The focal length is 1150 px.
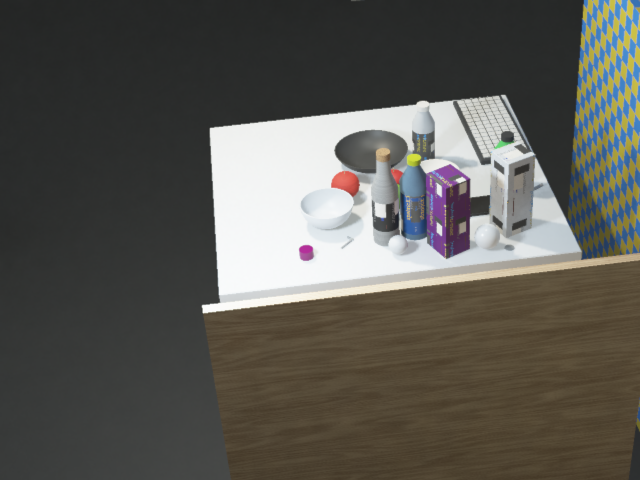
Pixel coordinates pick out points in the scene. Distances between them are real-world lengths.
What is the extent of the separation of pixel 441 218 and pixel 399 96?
195.2 centimetres

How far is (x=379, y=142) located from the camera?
2883 mm

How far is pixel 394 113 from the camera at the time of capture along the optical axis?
9.930 ft

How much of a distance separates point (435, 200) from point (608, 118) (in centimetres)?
65.5

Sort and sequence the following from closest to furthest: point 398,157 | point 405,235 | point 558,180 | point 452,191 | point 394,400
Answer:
point 394,400, point 452,191, point 405,235, point 398,157, point 558,180

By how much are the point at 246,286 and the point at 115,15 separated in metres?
2.937

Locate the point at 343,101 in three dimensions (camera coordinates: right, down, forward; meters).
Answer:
(0.089, -0.525, 4.346)

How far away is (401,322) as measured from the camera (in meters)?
2.067

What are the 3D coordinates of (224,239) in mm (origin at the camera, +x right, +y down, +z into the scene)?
(-219, -1, 2625)

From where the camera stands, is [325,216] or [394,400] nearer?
[394,400]

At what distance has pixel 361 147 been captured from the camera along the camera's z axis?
2881 mm

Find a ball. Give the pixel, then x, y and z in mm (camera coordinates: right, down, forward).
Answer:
(398,244), at (172, 10, 2507)

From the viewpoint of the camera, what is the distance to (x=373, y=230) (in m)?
2.563

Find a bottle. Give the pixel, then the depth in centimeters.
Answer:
[413,200], 250.9 centimeters

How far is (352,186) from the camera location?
2684mm

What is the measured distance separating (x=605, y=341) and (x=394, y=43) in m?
2.749

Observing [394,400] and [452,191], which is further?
[452,191]

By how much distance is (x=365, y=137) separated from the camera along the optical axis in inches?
113.71

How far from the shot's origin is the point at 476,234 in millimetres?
2507
